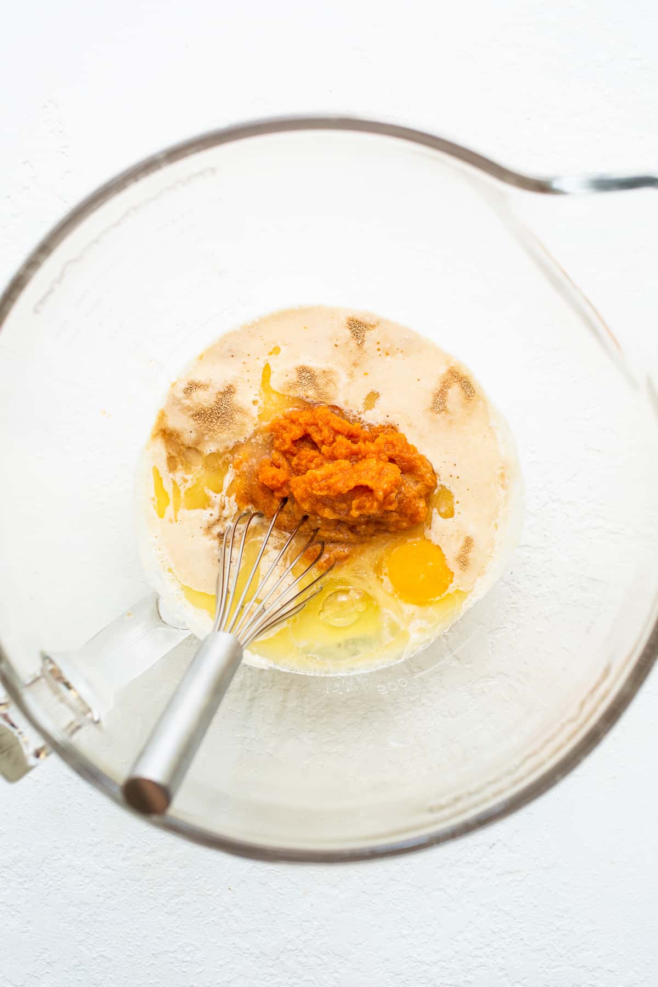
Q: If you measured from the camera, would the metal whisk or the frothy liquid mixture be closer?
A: The metal whisk is closest.
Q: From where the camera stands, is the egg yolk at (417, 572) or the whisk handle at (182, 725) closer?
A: That would be the whisk handle.
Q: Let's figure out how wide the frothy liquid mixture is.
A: I'd estimate 185 mm.
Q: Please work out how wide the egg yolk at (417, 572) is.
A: The egg yolk at (417, 572): about 34 mm.
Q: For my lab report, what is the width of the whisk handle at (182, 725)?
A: Around 18 mm, I'd say.
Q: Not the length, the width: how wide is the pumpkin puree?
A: Roughly 95 mm.
